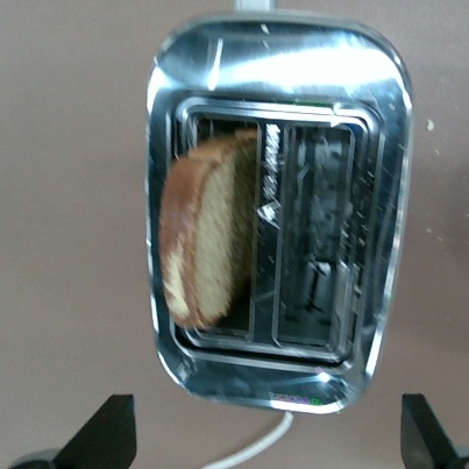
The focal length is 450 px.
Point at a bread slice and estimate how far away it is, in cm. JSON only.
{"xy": [207, 207], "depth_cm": 23.6}
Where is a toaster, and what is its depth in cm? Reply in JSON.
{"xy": [319, 83], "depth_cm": 23.7}
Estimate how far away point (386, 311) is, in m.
0.28
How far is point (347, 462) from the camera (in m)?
0.53
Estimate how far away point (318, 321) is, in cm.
29.2
